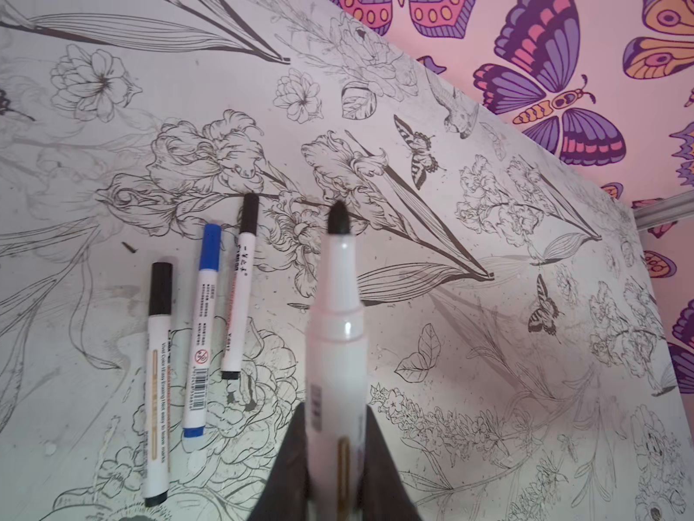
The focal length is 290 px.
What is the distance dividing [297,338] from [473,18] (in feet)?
1.458

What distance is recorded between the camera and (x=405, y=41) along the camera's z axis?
1.397ft

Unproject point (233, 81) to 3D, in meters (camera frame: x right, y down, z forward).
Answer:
(-0.110, -0.162, 0.275)

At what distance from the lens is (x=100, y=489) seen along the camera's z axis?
166 mm

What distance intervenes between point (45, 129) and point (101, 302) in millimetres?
124

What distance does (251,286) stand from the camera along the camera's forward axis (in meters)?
0.236

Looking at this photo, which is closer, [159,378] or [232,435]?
[159,378]

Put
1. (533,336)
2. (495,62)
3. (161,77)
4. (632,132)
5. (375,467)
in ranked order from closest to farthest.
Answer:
(375,467) → (161,77) → (533,336) → (495,62) → (632,132)

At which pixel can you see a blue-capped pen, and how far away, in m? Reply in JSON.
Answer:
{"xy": [201, 330], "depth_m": 0.201}

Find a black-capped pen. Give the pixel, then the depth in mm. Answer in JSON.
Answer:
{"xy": [158, 384], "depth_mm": 182}

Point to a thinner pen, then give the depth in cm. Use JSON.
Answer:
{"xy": [239, 288], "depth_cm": 21.9}

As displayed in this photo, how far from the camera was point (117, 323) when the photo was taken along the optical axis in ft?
0.616

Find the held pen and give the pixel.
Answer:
[335, 334]

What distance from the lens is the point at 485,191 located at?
1.393 ft

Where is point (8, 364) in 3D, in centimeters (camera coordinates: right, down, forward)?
(-19.4, 5.6, 15.9)

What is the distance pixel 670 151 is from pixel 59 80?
852 millimetres

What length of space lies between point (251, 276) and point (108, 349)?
0.100m

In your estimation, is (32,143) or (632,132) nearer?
(32,143)

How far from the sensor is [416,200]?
35.3cm

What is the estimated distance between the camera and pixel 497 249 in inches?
15.83

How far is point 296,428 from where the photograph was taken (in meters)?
0.074
